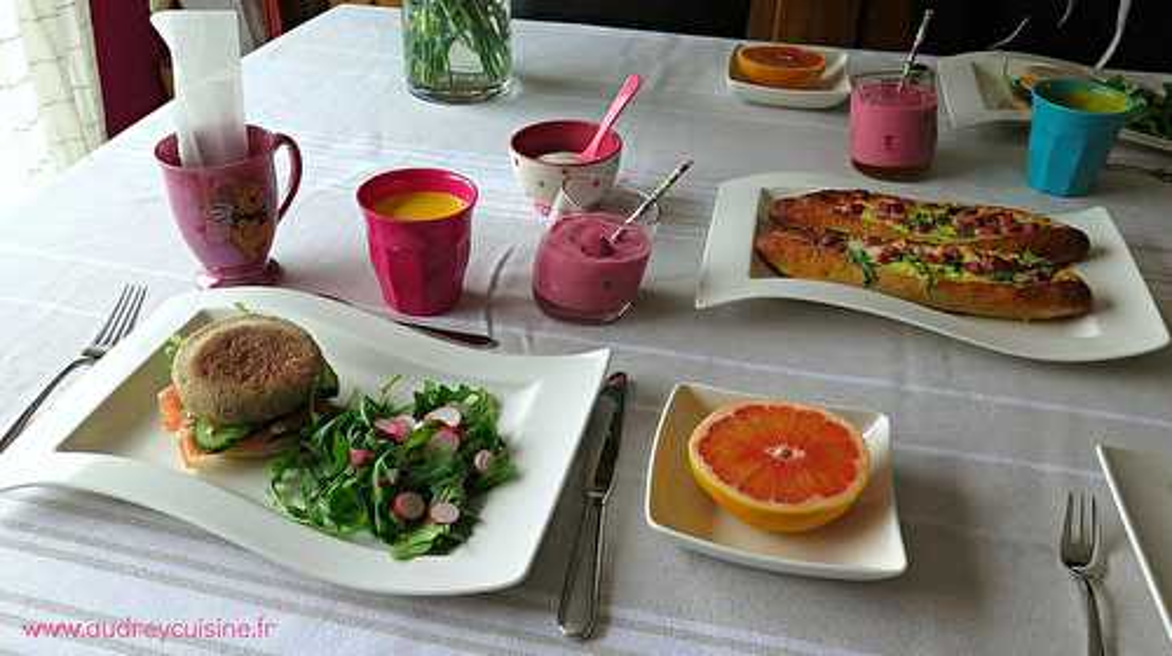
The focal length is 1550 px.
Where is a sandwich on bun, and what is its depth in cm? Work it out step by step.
Pixel: (244, 387)
Opposite edges: (162, 420), (322, 357)
Size in the image = √((322 − 162)² + (420 − 357)²) = 172 px
Real size ≈ 10.1 cm
Depth = focal length × real size / size in the image = 1550 × 10.1 / 172 = 91.0 cm
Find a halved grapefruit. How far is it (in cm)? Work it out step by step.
Pixel: (779, 465)
Opposite edges: (687, 451), (866, 479)
Size in the image = √((866 − 687)² + (479 − 451)²) = 181 px
Real size ≈ 10.3 cm
Depth = focal length × real size / size in the image = 1550 × 10.3 / 181 = 88.2 cm
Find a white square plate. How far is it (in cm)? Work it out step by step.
Pixel: (755, 547)
Opposite edges: (648, 465), (901, 544)
Size in the image = √((901 − 648)² + (544 − 465)²) = 265 px
Real size ≈ 15.0 cm
Depth = focal length × real size / size in the image = 1550 × 15.0 / 265 = 87.7 cm
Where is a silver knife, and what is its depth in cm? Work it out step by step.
Pixel: (594, 516)
Opposite edges: (575, 638), (617, 373)
Size in the image = √((617 − 575)² + (638 − 373)²) = 268 px
Real size ≈ 15.4 cm
Depth = focal length × real size / size in the image = 1550 × 15.4 / 268 = 89.1 cm
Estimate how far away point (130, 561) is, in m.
0.851
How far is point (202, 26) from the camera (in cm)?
101.7
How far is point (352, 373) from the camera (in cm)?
99.5
